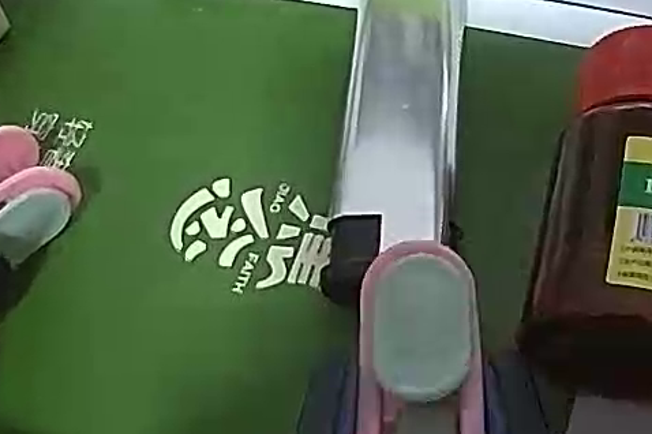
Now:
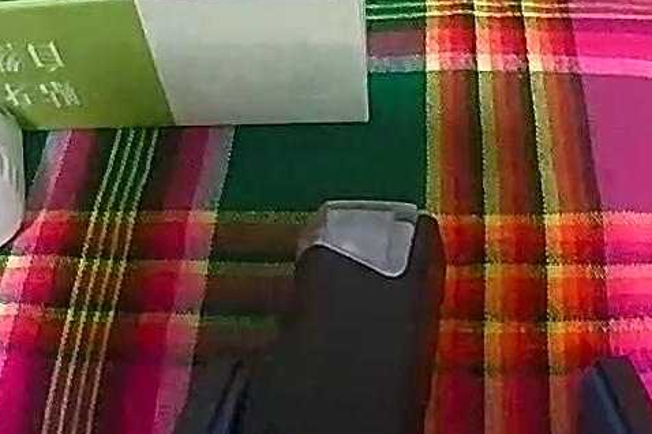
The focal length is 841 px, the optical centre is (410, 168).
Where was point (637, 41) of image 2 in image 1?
out of view
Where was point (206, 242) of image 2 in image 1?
out of view
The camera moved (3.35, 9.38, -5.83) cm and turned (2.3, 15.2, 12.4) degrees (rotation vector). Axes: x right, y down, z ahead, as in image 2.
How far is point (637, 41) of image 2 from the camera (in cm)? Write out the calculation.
Same point in image 1: out of view, so can't triangulate
Depth ≈ 17.0 cm
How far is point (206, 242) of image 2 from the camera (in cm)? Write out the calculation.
Same point in image 1: out of view, so can't triangulate
Depth ≈ 14.3 cm
